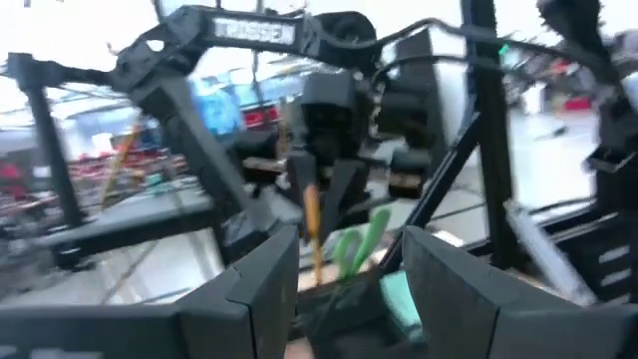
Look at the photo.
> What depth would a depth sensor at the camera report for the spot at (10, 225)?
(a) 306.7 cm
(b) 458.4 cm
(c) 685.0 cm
a
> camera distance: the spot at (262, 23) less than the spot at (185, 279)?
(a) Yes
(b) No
a
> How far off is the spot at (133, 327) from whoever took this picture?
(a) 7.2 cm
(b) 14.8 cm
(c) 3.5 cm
c
